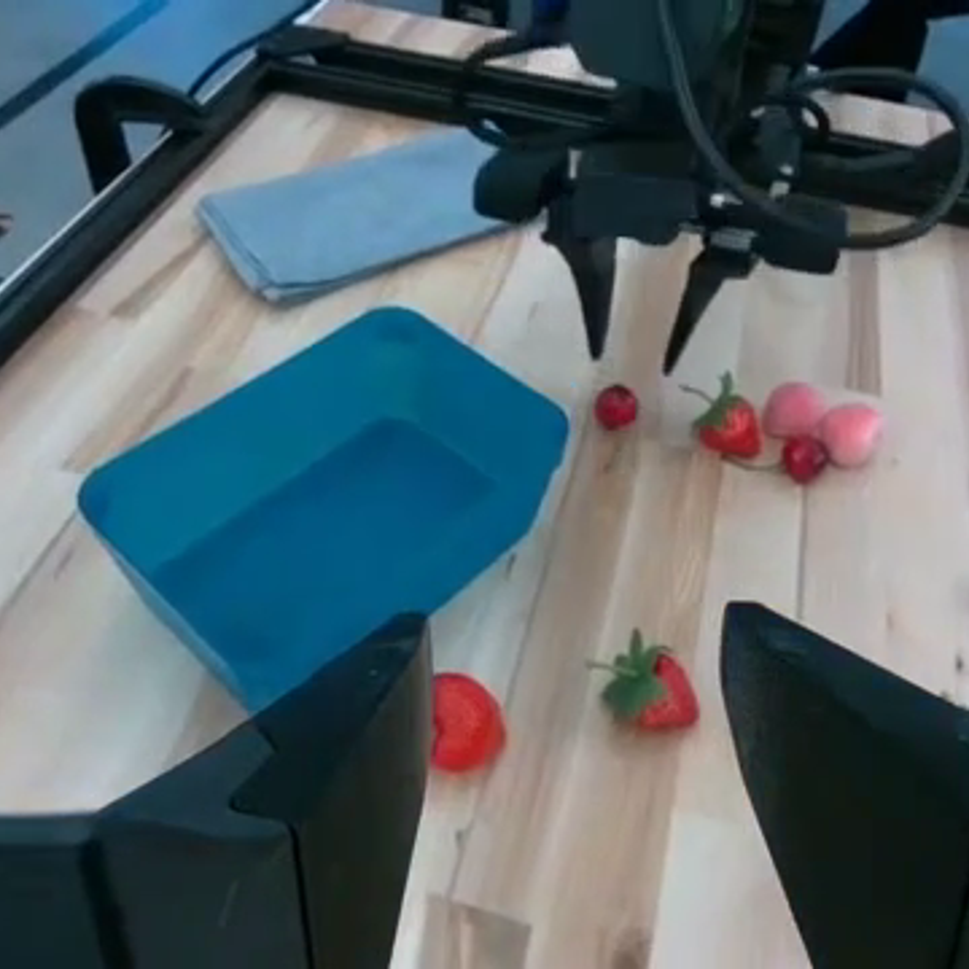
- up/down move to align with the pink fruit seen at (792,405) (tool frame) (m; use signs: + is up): -0.063
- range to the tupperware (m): 0.435
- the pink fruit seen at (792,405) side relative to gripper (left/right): right
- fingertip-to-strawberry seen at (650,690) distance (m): 0.257
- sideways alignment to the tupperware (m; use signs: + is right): -0.104
